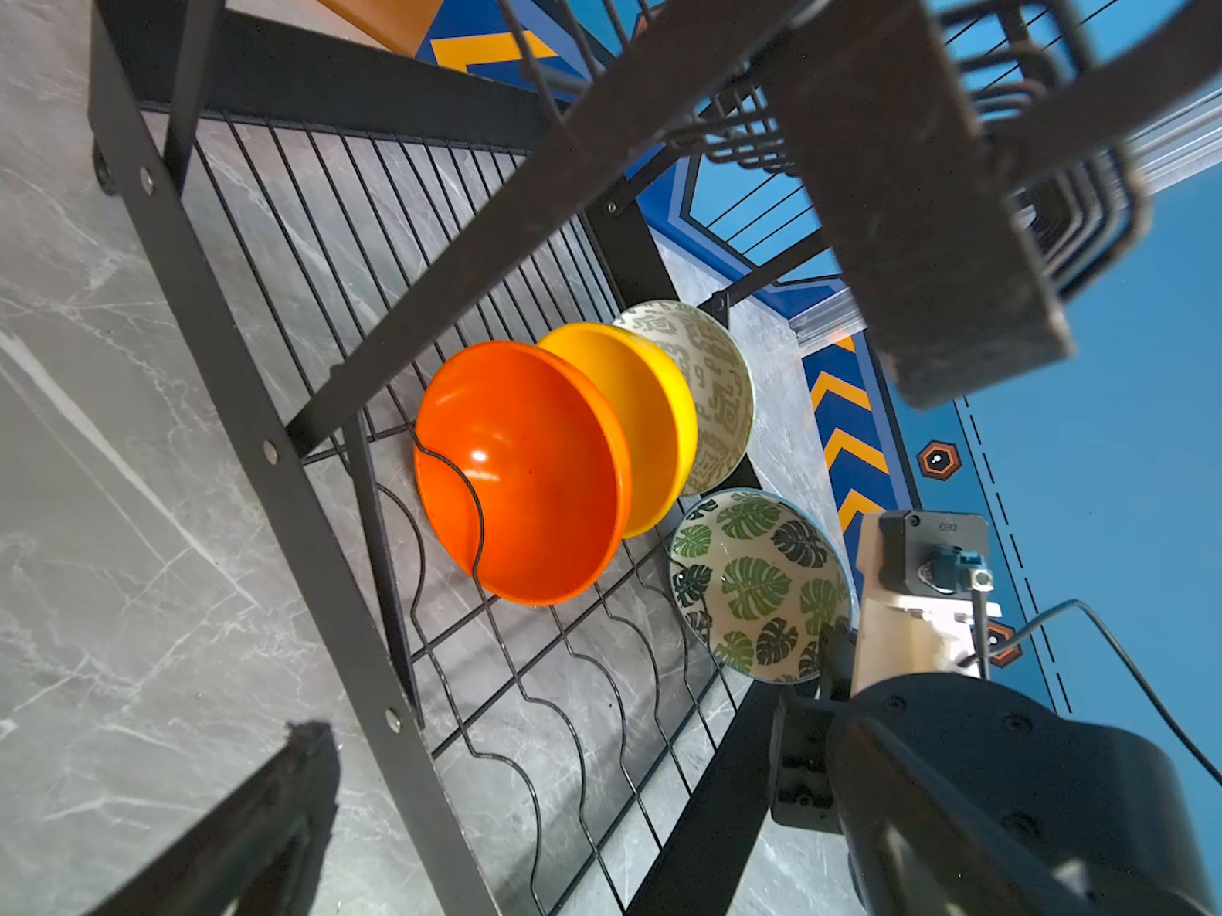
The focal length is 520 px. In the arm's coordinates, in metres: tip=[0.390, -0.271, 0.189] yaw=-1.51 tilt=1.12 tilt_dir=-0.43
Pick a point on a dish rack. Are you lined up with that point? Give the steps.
Dish rack: pixel (383, 210)
Where the gripper would land if it went straight down: (298, 735)
Offset right in the picture ≈ -0.014 m (as if seen from straight overhead; perspective puts the point's pixel right of the landing spot)
Offset up in the picture ≈ 0.252 m
Picture right, in the arm's axes = (cos(yaw), sin(yaw)) = (cos(-1.51), sin(-1.51)) = (0.061, -0.998)
Picture up, in the arm's axes = (-sin(yaw), cos(yaw)) = (0.998, 0.061)
Move = offset right × picture right + offset up × picture up = -0.014 × (0.061, -0.998) + 0.252 × (0.998, 0.061) = (0.251, 0.029) m
Goal = tip + move = (0.390, -0.271) + (0.251, 0.029) = (0.641, -0.242) m
Distance to move = √(0.251² + 0.029²) = 0.253 m
Lined up (within 0.02 m)? 0.253 ≥ 0.02, so no
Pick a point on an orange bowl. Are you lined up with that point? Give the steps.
Orange bowl: pixel (522, 422)
Where the gripper would land if it went straight down: (298, 735)
Offset right in the picture ≈ 0.051 m
Offset up in the picture ≈ 0.124 m
Picture right, in the arm's axes = (cos(yaw), sin(yaw)) = (cos(-1.51), sin(-1.51)) = (0.061, -0.998)
Picture up, in the arm's axes = (-sin(yaw), cos(yaw)) = (0.998, 0.061)
Move = offset right × picture right + offset up × picture up = 0.051 × (0.061, -0.998) + 0.124 × (0.998, 0.061) = (0.127, -0.043) m
Goal = tip + move = (0.390, -0.271) + (0.127, -0.043) = (0.517, -0.314) m
Distance to move = √(0.127² + (-0.043)²) = 0.134 m
Lined up (within 0.02 m)? 0.134 ≥ 0.02, so no
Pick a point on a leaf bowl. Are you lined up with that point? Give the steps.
Leaf bowl: pixel (759, 574)
Where the gripper would land if it went straight down: (298, 735)
Offset right in the picture ≈ 0.258 m
Offset up in the picture ≈ 0.089 m
Picture right, in the arm's axes = (cos(yaw), sin(yaw)) = (cos(-1.51), sin(-1.51)) = (0.061, -0.998)
Picture up, in the arm's axes = (-sin(yaw), cos(yaw)) = (0.998, 0.061)
Move = offset right × picture right + offset up × picture up = 0.258 × (0.061, -0.998) + 0.089 × (0.998, 0.061) = (0.105, -0.252) m
Goal = tip + move = (0.390, -0.271) + (0.105, -0.252) = (0.495, -0.523) m
Distance to move = √(0.105² + (-0.252)²) = 0.273 m
Lined up (within 0.02 m)? 0.273 ≥ 0.02, so no
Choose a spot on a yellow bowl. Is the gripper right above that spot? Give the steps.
Yellow bowl: pixel (625, 364)
Where the gripper would land if it went straight down: (298, 735)
Offset right in the picture ≈ 0.080 m
Offset up in the picture ≈ 0.148 m
Picture right, in the arm's axes = (cos(yaw), sin(yaw)) = (cos(-1.51), sin(-1.51)) = (0.061, -0.998)
Picture up, in the arm's axes = (-sin(yaw), cos(yaw)) = (0.998, 0.061)
Move = offset right × picture right + offset up × picture up = 0.080 × (0.061, -0.998) + 0.148 × (0.998, 0.061) = (0.153, -0.071) m
Goal = tip + move = (0.390, -0.271) + (0.153, -0.071) = (0.543, -0.342) m
Distance to move = √(0.153² + (-0.071)²) = 0.169 m
Lined up (within 0.02 m)? 0.169 ≥ 0.02, so no
